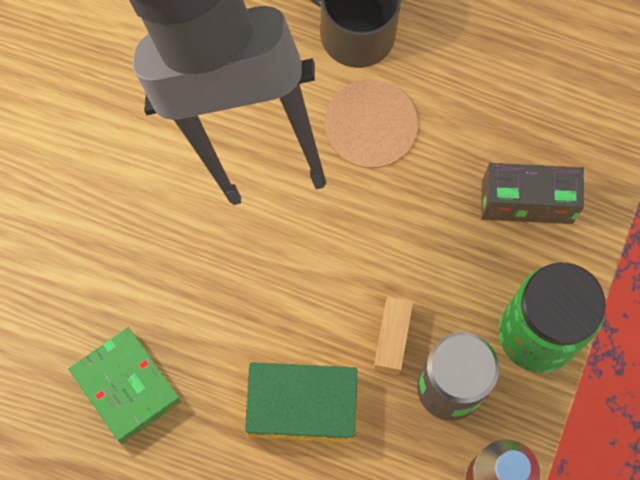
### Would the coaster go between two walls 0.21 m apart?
yep

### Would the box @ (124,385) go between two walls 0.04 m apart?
nope

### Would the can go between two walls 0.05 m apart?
nope

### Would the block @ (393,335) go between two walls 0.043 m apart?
yep

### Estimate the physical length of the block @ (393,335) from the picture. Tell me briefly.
The longest measurement of the block @ (393,335) is around 0.07 m.

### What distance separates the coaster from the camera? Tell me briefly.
From the lens, the coaster is about 1.42 m away.

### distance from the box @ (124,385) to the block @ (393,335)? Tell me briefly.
As the crow flies, the box @ (124,385) to the block @ (393,335) is 0.27 m.

